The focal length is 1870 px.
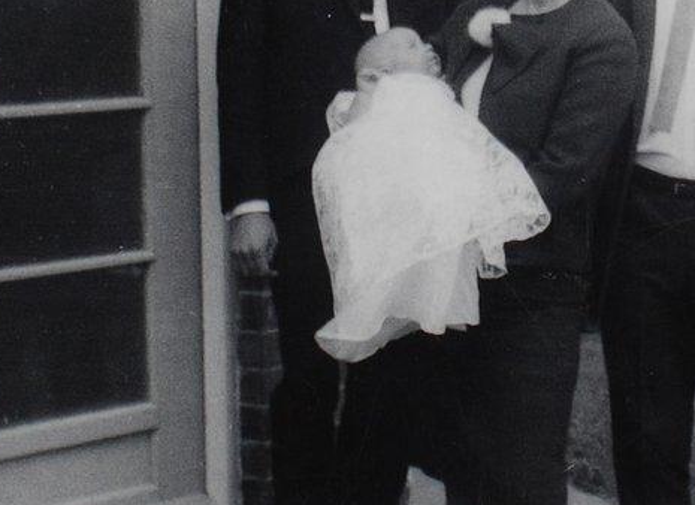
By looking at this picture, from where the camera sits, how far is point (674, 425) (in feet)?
14.6

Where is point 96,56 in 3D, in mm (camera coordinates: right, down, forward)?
(-619, -486, 4700)

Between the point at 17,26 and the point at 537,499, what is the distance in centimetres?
170

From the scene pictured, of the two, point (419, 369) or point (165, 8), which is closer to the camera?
point (419, 369)

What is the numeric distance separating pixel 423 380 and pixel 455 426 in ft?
0.40

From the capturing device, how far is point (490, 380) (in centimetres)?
393

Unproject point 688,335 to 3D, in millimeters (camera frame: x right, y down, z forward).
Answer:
(810, 198, 4415)

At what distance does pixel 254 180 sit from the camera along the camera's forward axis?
438 centimetres

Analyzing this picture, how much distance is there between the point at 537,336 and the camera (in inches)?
154

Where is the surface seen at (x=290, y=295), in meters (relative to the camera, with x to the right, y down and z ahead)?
(-0.13, 0.10, 4.43)

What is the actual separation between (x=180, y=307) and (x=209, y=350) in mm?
142

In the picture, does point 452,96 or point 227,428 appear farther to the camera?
point 227,428

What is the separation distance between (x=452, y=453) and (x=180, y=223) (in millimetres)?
1184

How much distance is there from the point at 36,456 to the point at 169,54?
1.06m

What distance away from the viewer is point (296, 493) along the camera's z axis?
444cm

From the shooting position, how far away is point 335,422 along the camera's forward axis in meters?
4.36

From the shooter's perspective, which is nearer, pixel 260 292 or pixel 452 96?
pixel 452 96

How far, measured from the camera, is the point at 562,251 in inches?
153

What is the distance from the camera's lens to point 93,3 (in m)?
4.68

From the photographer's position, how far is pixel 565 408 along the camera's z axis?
3982 mm

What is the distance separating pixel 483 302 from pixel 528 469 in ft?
1.20
